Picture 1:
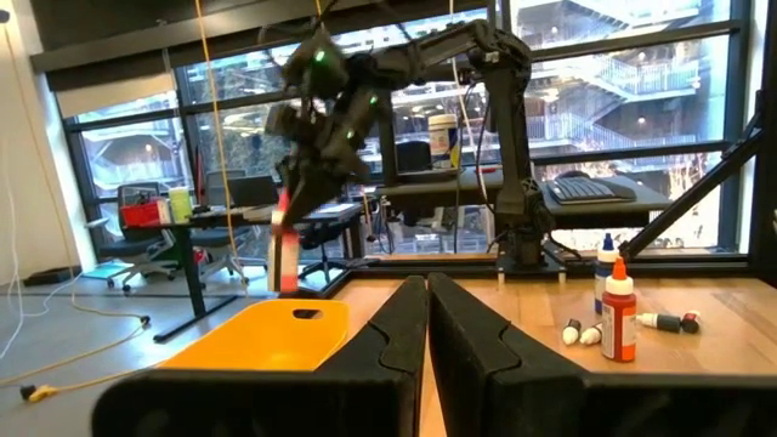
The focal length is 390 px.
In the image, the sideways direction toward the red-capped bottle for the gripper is right.
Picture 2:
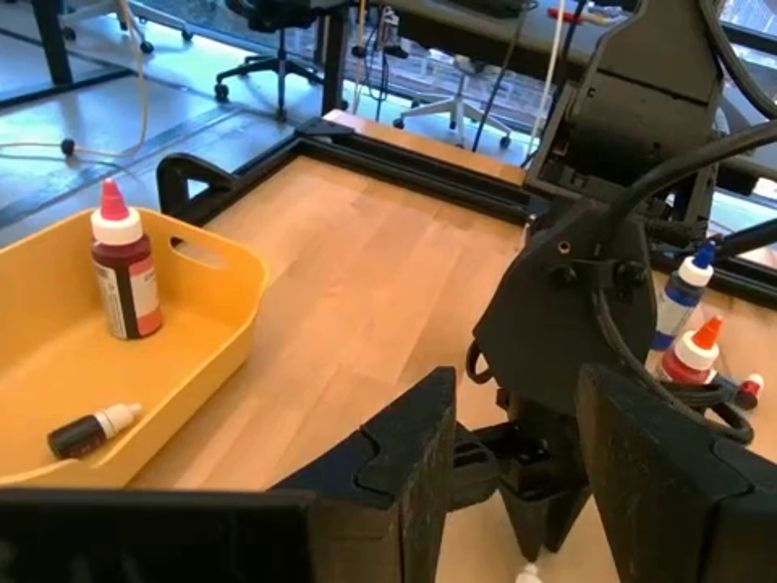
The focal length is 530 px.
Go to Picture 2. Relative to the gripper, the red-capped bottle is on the left.
